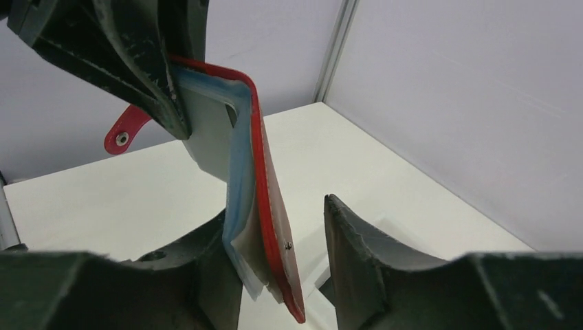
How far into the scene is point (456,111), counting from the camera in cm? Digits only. 63.4
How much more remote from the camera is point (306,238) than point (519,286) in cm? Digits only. 44.3
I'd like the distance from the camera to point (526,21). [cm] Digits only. 51.3
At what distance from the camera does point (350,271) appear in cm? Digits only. 9.6
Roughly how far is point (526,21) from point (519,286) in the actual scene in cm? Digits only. 67.1
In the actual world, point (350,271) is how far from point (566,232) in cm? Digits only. 69.1
